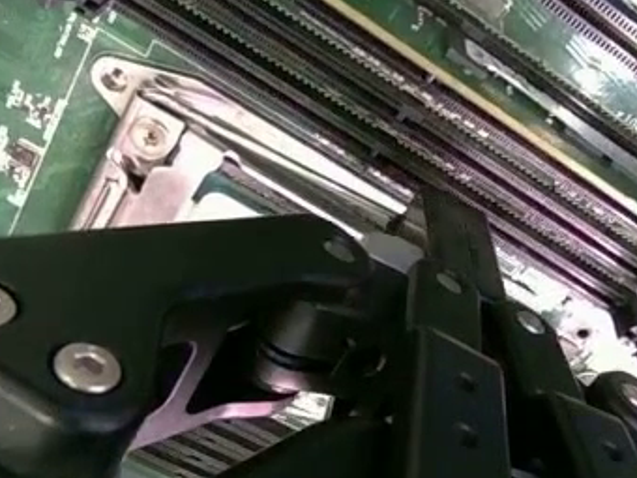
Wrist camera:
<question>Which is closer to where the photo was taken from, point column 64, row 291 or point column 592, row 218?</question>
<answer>point column 64, row 291</answer>
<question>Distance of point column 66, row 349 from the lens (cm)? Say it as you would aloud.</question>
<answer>eight centimetres</answer>
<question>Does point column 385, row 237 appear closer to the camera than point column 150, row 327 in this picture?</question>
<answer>no</answer>
